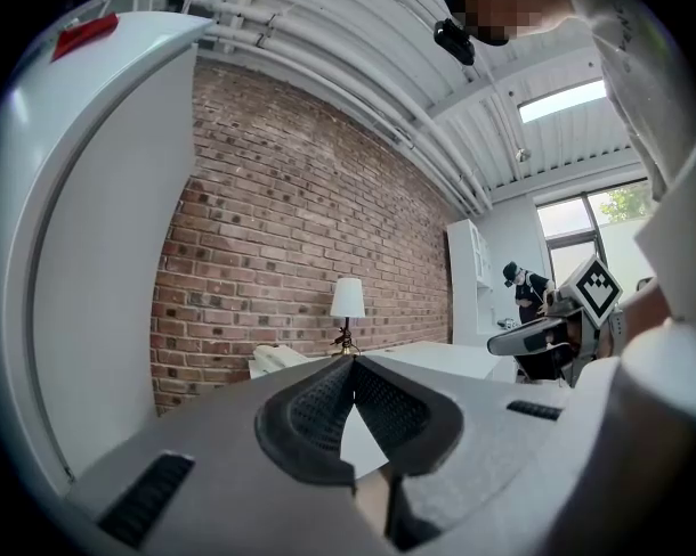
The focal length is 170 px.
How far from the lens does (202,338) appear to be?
0.52 meters

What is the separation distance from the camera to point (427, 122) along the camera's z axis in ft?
3.43

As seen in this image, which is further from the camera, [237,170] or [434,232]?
[434,232]

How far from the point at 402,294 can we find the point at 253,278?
943 mm

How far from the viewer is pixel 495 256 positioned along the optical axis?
2.08 metres

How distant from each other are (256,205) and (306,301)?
494 millimetres

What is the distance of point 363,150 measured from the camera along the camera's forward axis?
1135 millimetres

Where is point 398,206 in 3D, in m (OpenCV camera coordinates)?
(0.407, -0.572, 1.287)

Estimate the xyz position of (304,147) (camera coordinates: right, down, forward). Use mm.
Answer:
(-258, -764, 844)

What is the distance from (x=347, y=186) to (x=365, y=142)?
0.56m

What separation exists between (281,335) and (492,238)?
3.01m

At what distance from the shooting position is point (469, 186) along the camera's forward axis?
73.72 inches

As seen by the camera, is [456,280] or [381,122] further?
[456,280]

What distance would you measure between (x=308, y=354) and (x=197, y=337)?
18.50 inches

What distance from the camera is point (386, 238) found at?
1.15 meters

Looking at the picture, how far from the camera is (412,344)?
1133mm

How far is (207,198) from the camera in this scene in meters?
0.56

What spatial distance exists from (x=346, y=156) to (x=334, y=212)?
0.47 m

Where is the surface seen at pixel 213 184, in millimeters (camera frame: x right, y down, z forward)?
(-578, -402, 573)

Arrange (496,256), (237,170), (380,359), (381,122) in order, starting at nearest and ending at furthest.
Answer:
(380,359), (237,170), (381,122), (496,256)

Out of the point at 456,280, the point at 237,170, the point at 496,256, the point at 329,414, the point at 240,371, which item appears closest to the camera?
the point at 329,414

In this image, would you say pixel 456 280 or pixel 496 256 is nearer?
pixel 456 280

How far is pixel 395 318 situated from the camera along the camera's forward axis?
1121 mm
